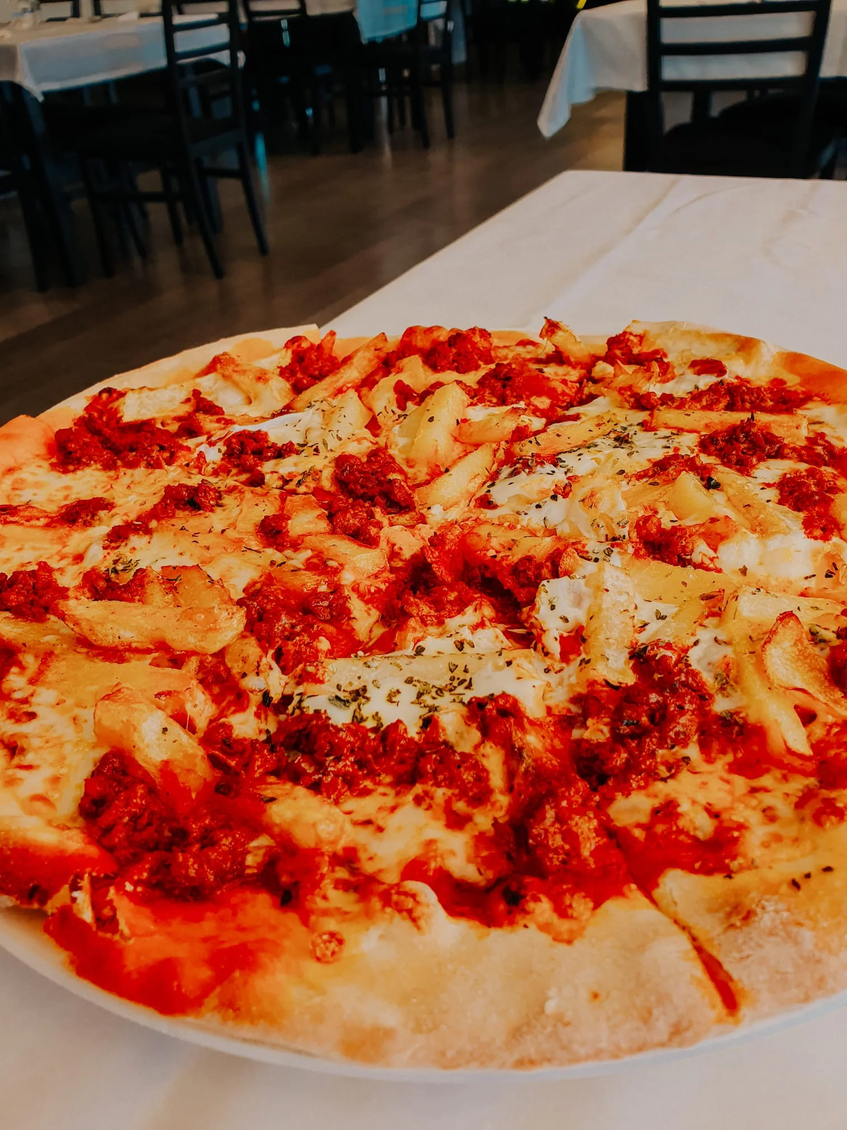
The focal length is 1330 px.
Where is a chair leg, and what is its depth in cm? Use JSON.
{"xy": [97, 220], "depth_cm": 435.7}
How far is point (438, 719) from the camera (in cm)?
103.2
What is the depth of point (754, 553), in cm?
122.1
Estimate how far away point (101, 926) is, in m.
0.876
